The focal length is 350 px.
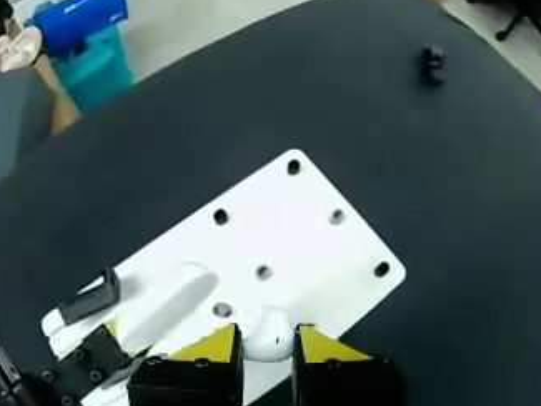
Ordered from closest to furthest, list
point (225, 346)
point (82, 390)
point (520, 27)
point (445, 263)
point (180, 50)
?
point (225, 346)
point (82, 390)
point (445, 263)
point (180, 50)
point (520, 27)

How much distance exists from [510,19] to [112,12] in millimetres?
2333

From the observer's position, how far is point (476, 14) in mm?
1687

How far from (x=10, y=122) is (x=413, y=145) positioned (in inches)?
26.53

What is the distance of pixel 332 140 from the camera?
0.348 m

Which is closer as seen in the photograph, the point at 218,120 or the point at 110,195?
the point at 110,195

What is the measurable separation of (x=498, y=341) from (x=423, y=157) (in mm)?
206

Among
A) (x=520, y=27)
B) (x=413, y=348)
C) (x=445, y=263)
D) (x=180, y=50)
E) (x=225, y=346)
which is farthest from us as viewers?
(x=520, y=27)

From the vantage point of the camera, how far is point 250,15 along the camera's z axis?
5.146 ft

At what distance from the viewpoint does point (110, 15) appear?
41.34 inches

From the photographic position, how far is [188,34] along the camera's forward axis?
59.76 inches

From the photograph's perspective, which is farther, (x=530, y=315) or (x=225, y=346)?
(x=530, y=315)

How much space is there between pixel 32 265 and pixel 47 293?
36 millimetres

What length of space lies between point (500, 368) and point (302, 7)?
1.658 feet

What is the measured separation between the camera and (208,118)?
14.12 inches

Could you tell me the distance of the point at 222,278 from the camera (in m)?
0.285

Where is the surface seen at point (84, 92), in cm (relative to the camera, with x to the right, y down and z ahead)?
(-63.7, -37.5, 103.7)

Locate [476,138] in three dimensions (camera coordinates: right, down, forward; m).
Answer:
(0.241, -0.074, 0.355)

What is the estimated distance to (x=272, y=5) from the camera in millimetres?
1598

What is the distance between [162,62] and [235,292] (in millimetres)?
1435

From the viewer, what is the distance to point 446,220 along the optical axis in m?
0.315

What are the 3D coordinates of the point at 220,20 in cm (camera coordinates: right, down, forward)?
(-24.6, -89.8, 155.4)

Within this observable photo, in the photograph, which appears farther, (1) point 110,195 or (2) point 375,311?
(1) point 110,195
